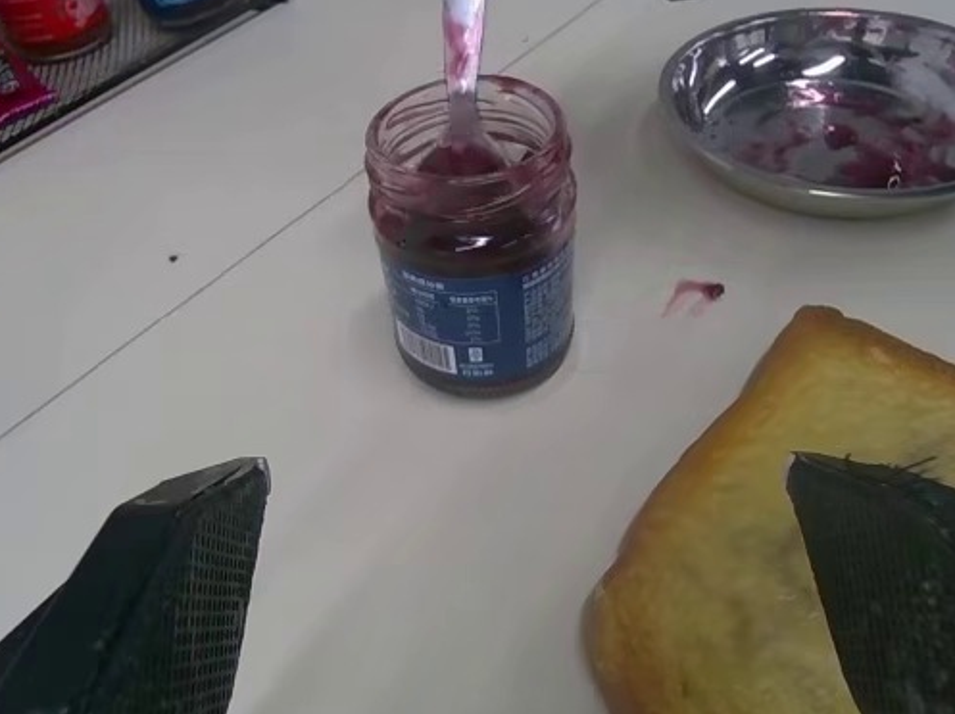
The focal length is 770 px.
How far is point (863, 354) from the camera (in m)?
0.212
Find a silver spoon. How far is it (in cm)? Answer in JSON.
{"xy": [462, 35], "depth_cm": 18.8}
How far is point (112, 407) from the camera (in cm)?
25.5
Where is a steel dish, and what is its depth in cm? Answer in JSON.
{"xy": [859, 104], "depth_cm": 32.1}
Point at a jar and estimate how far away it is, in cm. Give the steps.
Location: (475, 256)
Edges: (378, 246), (573, 229)
Apparent size = sqrt((573 - 378)^2 + (246 - 229)^2) = 196 px
Actual size ≈ 5.5 cm
Distance from the camera = focal length * actual size / apparent size = 770 * 5.5 / 196 = 21.6 cm
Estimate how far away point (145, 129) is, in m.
0.369
